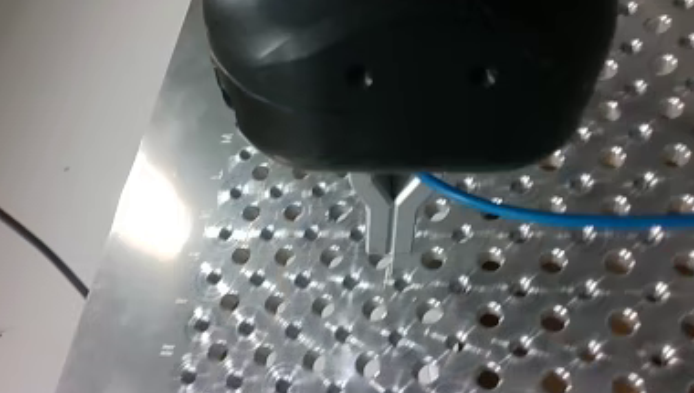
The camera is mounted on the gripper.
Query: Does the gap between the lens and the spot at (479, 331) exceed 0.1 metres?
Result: yes
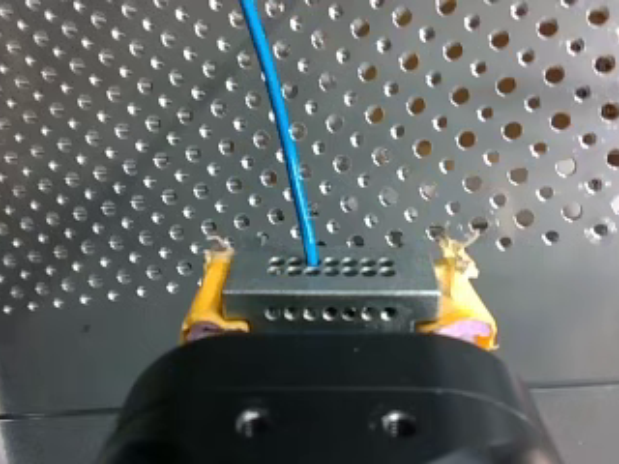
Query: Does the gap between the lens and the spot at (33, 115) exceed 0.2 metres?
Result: yes
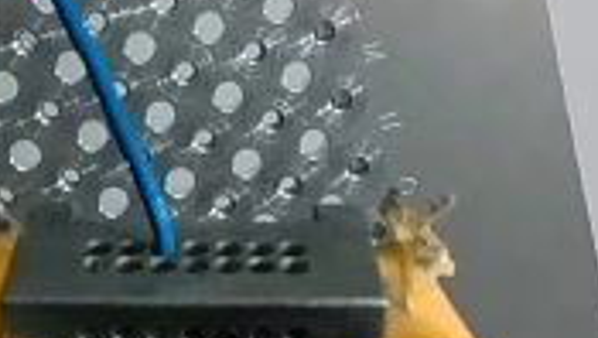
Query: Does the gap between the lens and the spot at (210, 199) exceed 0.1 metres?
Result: yes
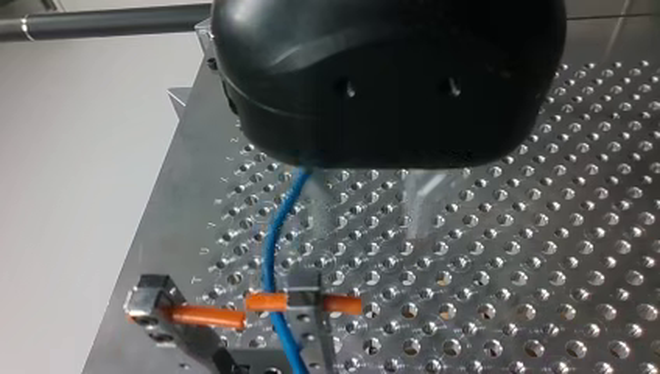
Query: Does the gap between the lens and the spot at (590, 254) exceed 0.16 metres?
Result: yes
